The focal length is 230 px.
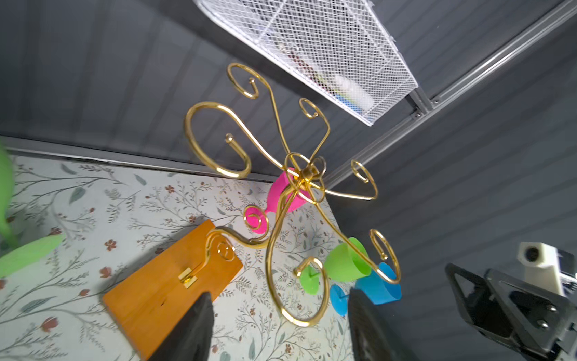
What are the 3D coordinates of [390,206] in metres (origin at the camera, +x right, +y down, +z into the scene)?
(0.362, 0.085, 0.837)

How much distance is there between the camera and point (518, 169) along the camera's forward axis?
629 millimetres

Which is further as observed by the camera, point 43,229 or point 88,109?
point 88,109

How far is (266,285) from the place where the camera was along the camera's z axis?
0.53 m

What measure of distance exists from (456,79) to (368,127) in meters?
0.28

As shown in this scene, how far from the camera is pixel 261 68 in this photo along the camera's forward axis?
0.42 m

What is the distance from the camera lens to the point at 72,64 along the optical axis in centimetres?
30.5

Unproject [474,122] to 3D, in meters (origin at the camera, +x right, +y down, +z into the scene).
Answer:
(0.553, -0.163, 0.697)

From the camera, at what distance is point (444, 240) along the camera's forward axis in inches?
28.51

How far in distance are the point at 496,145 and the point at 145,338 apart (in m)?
0.91

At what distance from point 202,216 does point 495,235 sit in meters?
0.77

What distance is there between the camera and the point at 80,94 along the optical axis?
34.1 cm

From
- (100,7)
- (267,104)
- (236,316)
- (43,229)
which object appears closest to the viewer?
(100,7)

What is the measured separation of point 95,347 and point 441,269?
835 mm

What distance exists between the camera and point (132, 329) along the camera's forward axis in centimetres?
31.5

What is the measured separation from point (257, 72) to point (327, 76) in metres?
0.14

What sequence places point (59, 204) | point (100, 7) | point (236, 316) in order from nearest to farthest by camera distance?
1. point (100, 7)
2. point (59, 204)
3. point (236, 316)

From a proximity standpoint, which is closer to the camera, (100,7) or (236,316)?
(100,7)

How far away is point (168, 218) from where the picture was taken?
44.7 centimetres

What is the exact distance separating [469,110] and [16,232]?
1.03 m

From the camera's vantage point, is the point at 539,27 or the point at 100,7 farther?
the point at 539,27

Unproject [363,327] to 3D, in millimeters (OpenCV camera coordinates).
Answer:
(25, 46, 80)

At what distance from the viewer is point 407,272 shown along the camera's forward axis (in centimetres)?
78.4
